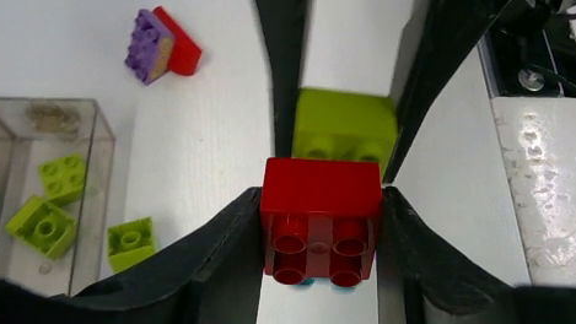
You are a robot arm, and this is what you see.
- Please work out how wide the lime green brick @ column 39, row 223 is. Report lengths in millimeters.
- 45mm
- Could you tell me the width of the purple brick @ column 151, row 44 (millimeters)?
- 36mm
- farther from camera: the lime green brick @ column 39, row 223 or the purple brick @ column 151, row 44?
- the purple brick
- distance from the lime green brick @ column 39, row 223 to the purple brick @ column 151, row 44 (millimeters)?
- 165mm
